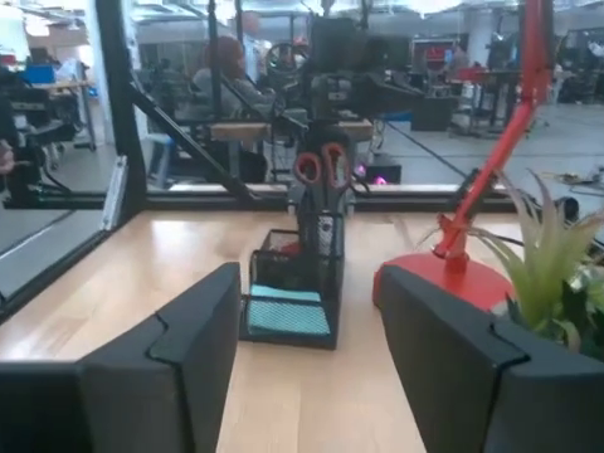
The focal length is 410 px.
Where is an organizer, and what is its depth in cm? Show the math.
Location: (291, 301)
Endpoints: (250, 275), (341, 282)
Size in pixels = sqrt((341 - 250)**2 + (282 - 275)**2) = 91 px
Physical size ~ 10.5 cm
Distance from the camera = focal length * physical size / size in pixels = 410 * 10.5 / 91 = 47.3 cm
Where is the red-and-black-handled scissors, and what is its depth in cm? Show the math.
Location: (321, 170)
Endpoints: (307, 186), (350, 169)
Size in pixels = sqrt((350 - 307)**2 + (186 - 169)**2) = 46 px
Physical size ~ 6.0 cm
Distance from the camera = focal length * physical size / size in pixels = 410 * 6.0 / 46 = 53.5 cm
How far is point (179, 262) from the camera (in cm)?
57.6
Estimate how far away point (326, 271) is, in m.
0.470
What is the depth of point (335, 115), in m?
0.529
